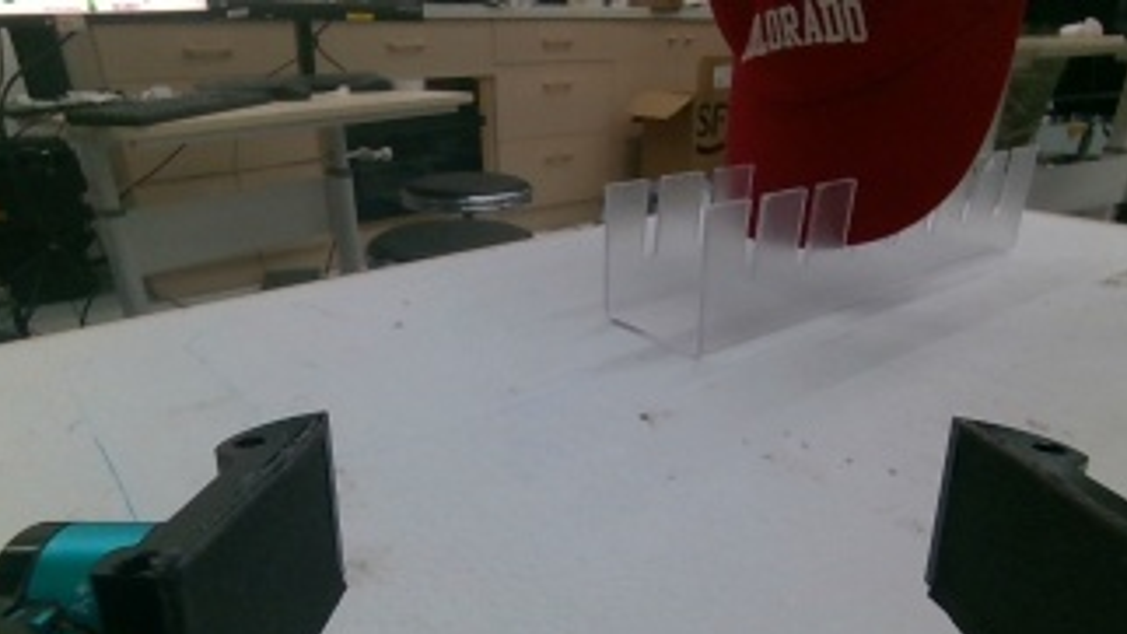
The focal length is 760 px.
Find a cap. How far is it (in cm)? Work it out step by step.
Location: (873, 78)
Endpoints: (729, 120), (992, 120)
Size in the image = 992 - 729 = 263 px
Physical size ~ 12.4 cm
Distance from the camera = focal length * physical size / size in the image = 760 * 12.4 / 263 = 35.8 cm
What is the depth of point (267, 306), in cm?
41.2
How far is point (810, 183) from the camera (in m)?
0.377
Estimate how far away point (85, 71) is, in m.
2.064
